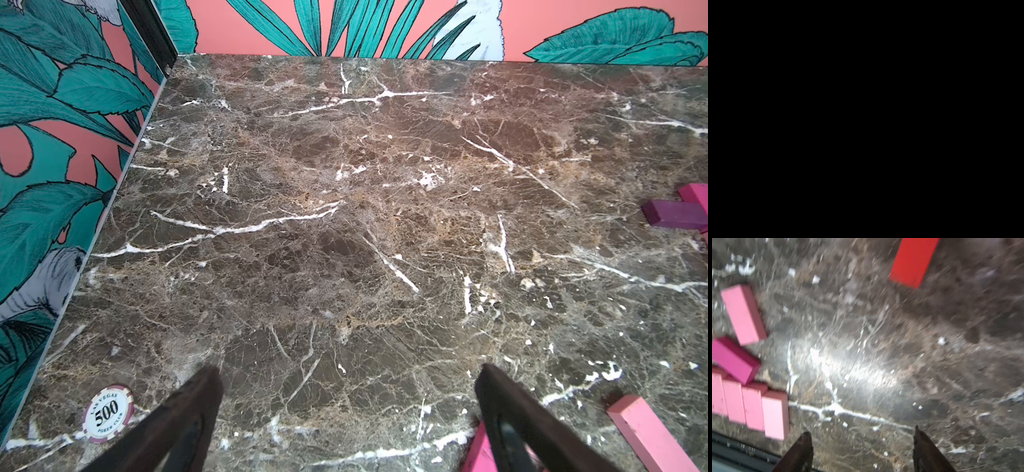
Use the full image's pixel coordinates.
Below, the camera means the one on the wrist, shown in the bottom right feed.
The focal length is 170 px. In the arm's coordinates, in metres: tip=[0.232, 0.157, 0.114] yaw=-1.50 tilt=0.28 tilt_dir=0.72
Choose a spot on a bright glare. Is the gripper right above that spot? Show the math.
Bright glare: pixel (845, 370)
Going straight down, the gripper lands at: (878, 368)
Offset right in the image: about -0.041 m
Offset up in the image: about -0.006 m
Image right, in the arm's axes = (cos(yaw), sin(yaw)) = (cos(-1.50), sin(-1.50)) = (0.071, -0.997)
Image up, in the arm's axes = (-sin(yaw), cos(yaw)) = (0.997, 0.071)
Move = offset right * image right + offset up * image up = -0.041 * (0.071, -0.997) + (-0.006) * (0.997, 0.071) = (-0.009, 0.040) m
Target = tip + move = (0.232, 0.157) + (-0.009, 0.040) = (0.223, 0.197) m
Length of the move = sqrt((-0.009)^2 + 0.040^2) = 0.041 m
Lined up (within 0.02 m)? 0.041 >= 0.02, so no
